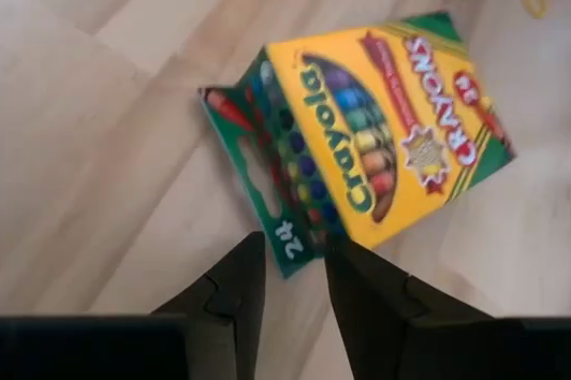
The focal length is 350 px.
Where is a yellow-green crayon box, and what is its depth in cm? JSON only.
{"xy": [362, 111], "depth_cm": 11.6}
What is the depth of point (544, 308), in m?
0.174
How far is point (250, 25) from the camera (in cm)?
13.9
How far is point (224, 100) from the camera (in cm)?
12.4
